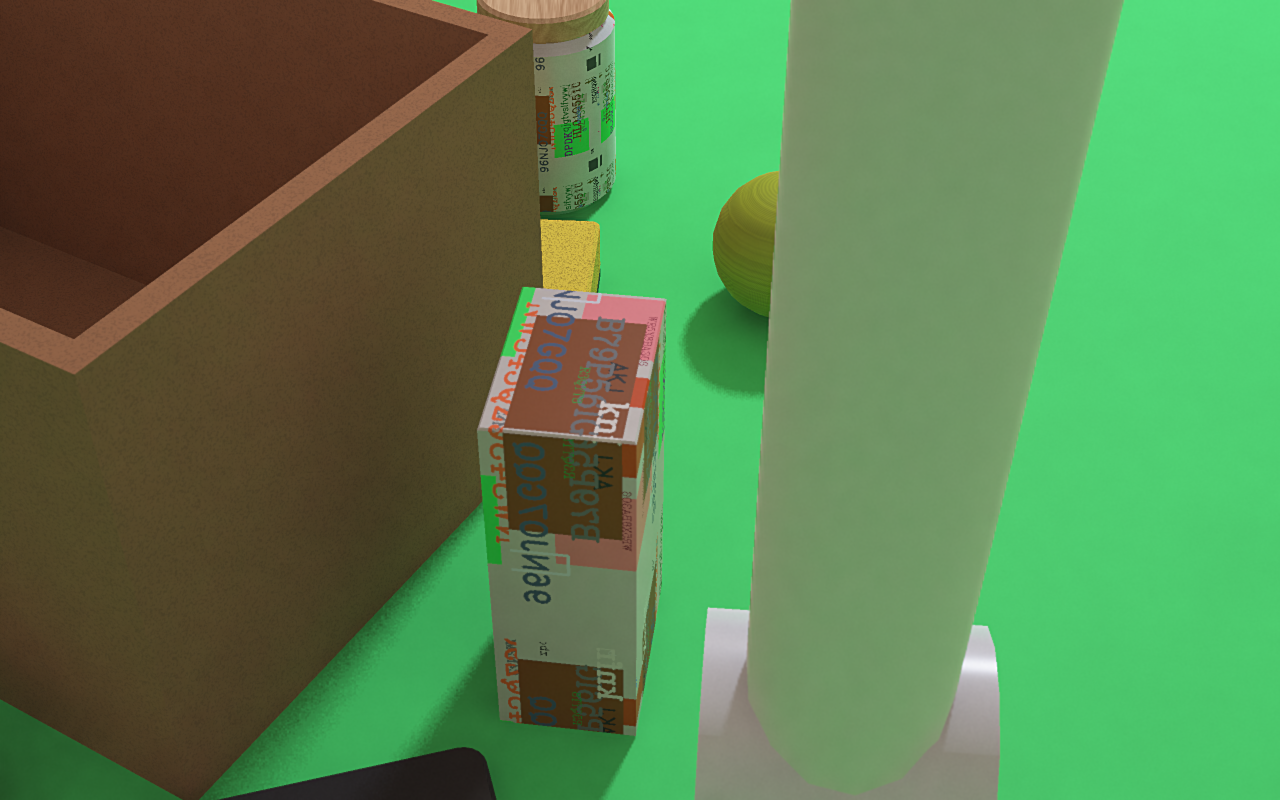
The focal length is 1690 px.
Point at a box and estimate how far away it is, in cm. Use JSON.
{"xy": [575, 506], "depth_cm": 61.3}
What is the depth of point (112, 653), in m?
0.626
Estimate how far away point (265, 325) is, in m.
0.603
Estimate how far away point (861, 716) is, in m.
0.453
